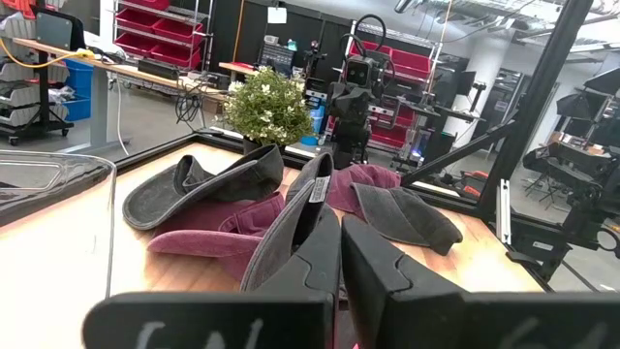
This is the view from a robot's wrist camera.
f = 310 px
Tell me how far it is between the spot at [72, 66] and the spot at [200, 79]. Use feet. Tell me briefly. About 6 feet.
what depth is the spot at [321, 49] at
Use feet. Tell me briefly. Roughly 15 feet from the viewpoint.
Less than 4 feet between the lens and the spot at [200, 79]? no
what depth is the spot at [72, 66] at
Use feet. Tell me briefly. Its depth is about 10 feet.
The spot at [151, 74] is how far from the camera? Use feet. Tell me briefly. That's 7 feet.
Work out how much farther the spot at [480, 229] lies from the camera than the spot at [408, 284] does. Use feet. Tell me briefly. by 2 feet
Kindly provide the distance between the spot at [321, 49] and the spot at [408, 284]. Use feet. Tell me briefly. They're about 16 feet apart.
